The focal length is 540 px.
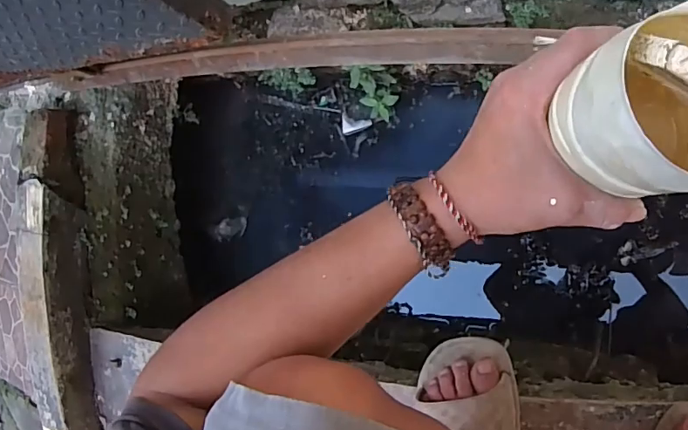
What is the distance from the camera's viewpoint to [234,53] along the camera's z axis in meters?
0.651

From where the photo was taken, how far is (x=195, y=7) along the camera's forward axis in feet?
1.584

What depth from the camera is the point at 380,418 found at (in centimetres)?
23.9

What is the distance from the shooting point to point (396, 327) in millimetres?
830

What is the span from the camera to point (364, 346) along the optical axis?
0.814m

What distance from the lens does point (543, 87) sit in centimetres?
25.2

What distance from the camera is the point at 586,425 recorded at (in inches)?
19.73

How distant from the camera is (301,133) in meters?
1.017

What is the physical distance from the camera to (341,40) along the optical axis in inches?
22.95
